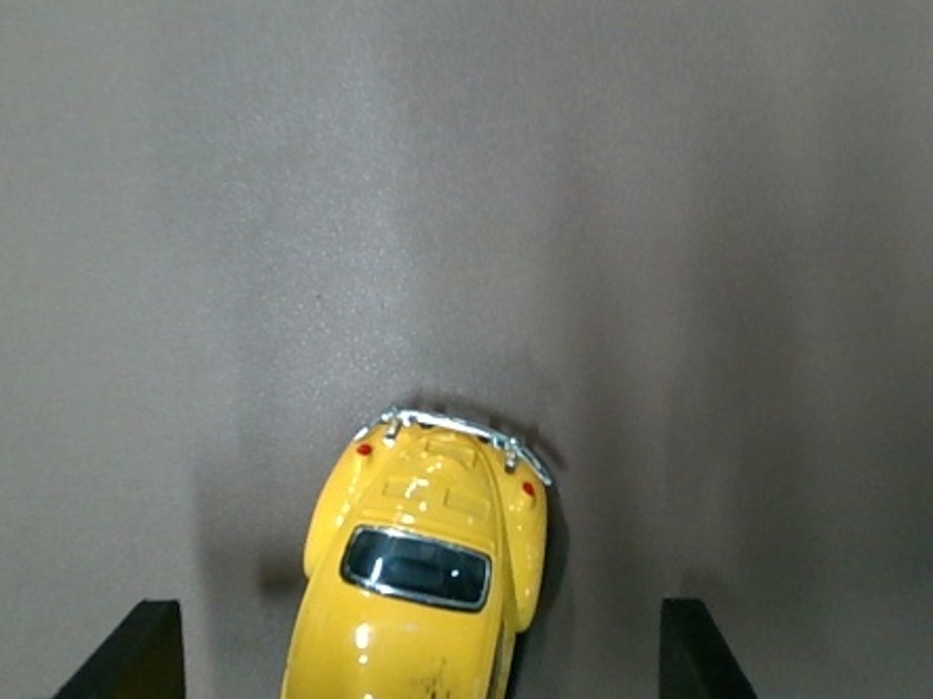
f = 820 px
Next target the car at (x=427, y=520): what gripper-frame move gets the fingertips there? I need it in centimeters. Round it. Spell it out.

Right by zero centimetres, then up by three centimetres, then back by two centimetres

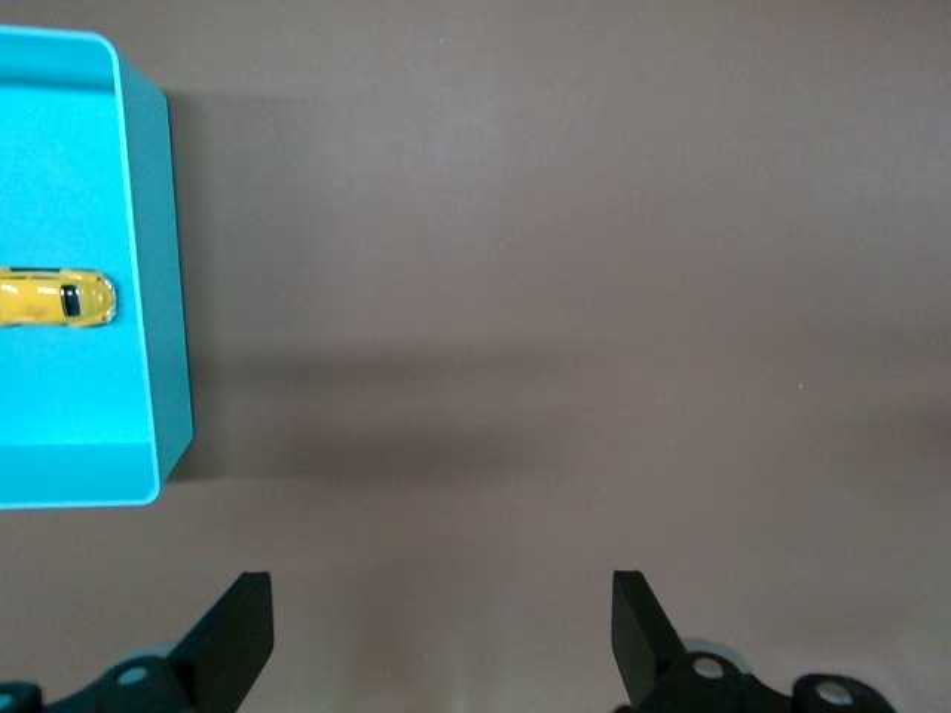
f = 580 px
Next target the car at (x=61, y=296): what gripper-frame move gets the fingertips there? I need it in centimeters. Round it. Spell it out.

Left by thirty-two centimetres, then up by nine centimetres, then forward by twenty-nine centimetres

